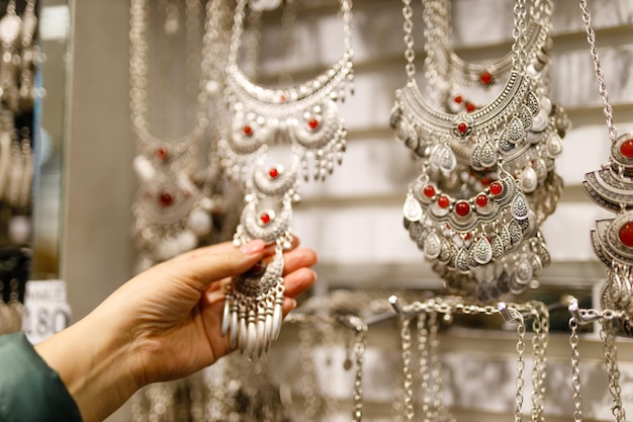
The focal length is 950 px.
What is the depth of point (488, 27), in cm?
68.7
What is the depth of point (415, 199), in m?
0.611
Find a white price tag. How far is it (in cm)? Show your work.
Location: (44, 310)
Endpoints: (38, 342), (51, 280)
Size in the image = √((51 − 38)² + (342 − 280)²) = 63 px
Real size ≈ 4.8 cm
Distance = focal length × real size ÷ size in the image = 950 × 4.8 ÷ 63 = 72.4 cm
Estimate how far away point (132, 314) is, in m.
0.628
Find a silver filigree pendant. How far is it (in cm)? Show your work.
Location: (255, 307)
Endpoints: (242, 352), (278, 245)
Size in the image = √((278 − 242)² + (352 − 245)²) = 113 px
Real size ≈ 7.5 cm
Distance = focal length × real size ÷ size in the image = 950 × 7.5 ÷ 113 = 63.1 cm
